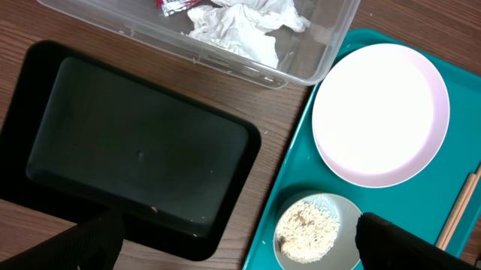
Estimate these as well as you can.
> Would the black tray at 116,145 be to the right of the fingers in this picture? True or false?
false
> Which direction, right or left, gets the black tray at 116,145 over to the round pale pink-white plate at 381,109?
right
